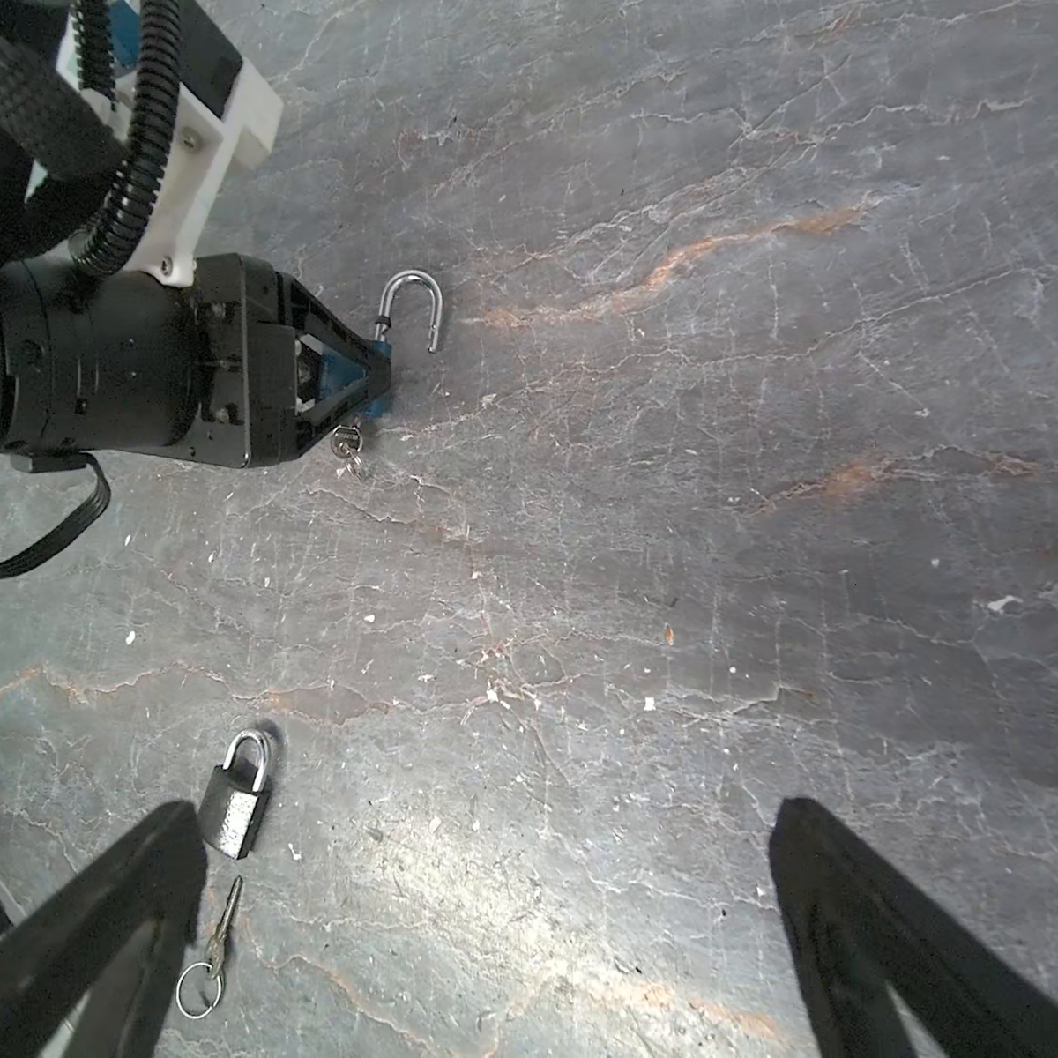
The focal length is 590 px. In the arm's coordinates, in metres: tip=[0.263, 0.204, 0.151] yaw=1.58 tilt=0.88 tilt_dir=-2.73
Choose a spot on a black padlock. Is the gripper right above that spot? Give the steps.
Black padlock: at (235, 795)
Spot straight below the gripper: (649, 772)
Offset right in the picture ≈ -0.190 m
Offset up in the picture ≈ -0.013 m
Picture right, in the arm's axes = (cos(yaw), sin(yaw)) = (cos(1.58), sin(1.58)) = (-0.009, 1.000)
Picture up, in the arm's axes = (-sin(yaw), cos(yaw)) = (-1.000, -0.009)
Move = offset right * picture right + offset up * picture up = -0.190 * (-0.009, 1.000) + (-0.013) * (-1.000, -0.009) = (0.015, -0.190) m
Target = tip + move = (0.263, 0.204) + (0.015, -0.190) = (0.278, 0.014) m
Distance to move = sqrt(0.015^2 + (-0.190)^2) = 0.191 m
Lined up (within 0.02 m)? 0.191 >= 0.02, so no
